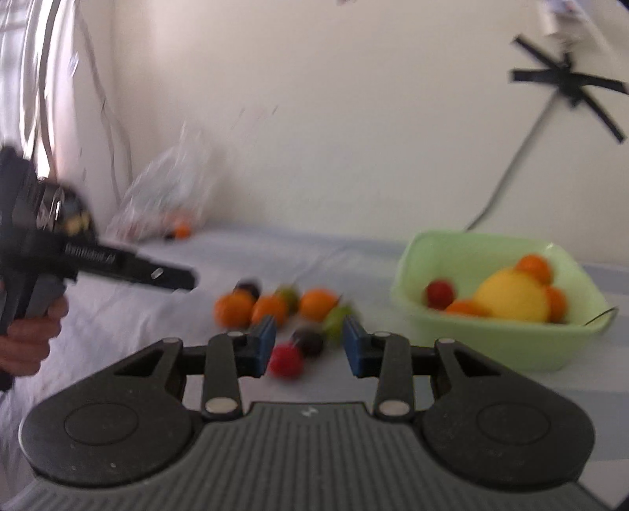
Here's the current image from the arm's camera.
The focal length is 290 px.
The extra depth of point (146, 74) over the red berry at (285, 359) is 37 centimetres.
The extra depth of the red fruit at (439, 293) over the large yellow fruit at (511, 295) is 7 centimetres.
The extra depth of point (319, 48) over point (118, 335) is 11 centimetres.
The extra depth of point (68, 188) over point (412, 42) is 37 centimetres.
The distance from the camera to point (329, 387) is 19 centimetres.
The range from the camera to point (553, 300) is 18 centimetres.
